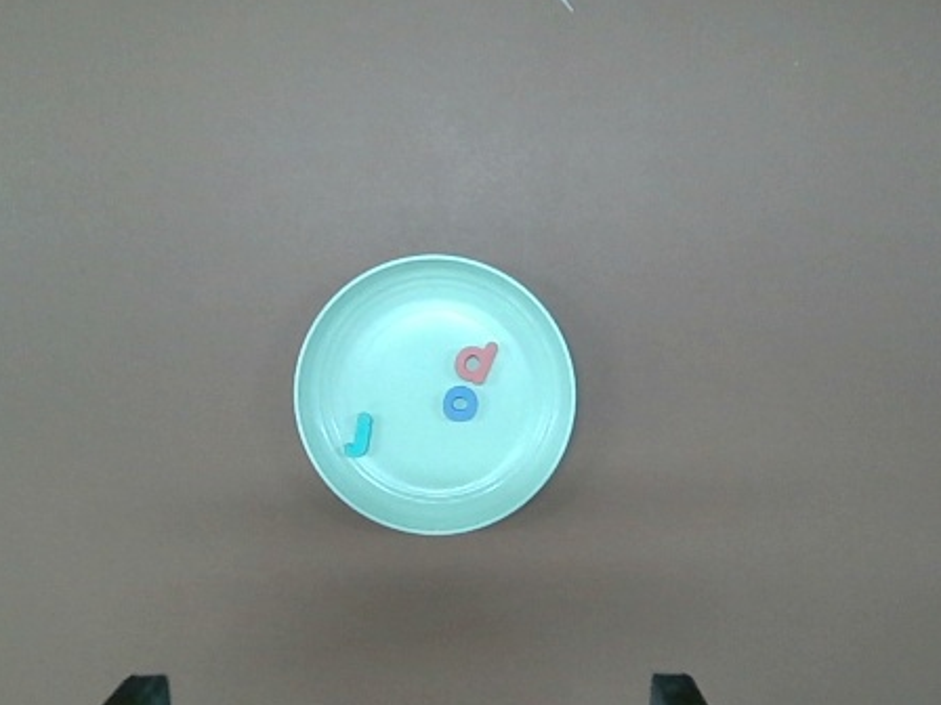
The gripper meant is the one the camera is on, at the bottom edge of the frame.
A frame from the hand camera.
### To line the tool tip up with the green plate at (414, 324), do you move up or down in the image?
Up.

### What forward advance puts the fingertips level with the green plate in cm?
42.7 cm.

